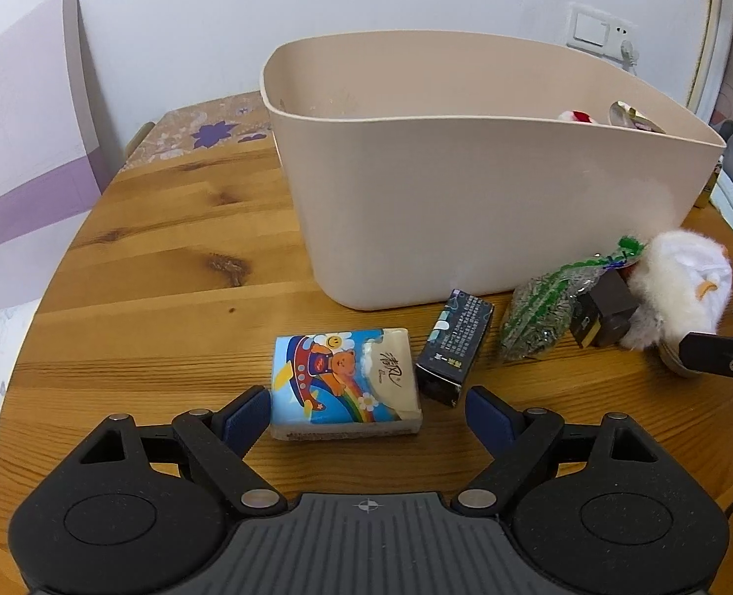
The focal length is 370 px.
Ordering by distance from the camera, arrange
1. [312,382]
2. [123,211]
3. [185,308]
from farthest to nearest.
1. [123,211]
2. [185,308]
3. [312,382]

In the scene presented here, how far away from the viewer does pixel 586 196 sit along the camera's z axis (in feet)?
0.48

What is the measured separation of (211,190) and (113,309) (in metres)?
0.14

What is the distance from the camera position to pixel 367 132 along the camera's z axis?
113mm

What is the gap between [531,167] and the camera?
13.0cm

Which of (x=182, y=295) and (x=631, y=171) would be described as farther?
(x=182, y=295)

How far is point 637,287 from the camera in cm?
17.6

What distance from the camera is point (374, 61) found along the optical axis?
0.849 ft

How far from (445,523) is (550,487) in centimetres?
2.3

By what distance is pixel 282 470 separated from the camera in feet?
0.50

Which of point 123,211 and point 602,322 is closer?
point 602,322

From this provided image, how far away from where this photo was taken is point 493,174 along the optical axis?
13.1 centimetres

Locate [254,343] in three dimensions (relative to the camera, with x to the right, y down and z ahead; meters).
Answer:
(-0.063, 0.026, 0.199)

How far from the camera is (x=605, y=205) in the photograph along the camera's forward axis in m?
0.15

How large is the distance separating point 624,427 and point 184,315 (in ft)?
0.76

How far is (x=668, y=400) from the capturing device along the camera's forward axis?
6.25 inches

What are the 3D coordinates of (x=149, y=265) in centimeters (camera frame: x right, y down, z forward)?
(-16.5, -2.5, 24.6)

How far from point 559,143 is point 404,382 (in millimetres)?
116

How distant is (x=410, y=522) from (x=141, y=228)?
1.047 feet

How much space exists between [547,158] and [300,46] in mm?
211

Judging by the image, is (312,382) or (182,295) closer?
(312,382)

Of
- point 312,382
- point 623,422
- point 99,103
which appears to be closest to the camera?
point 623,422

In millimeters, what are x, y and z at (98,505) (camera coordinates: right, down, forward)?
(-50, 39, 47)
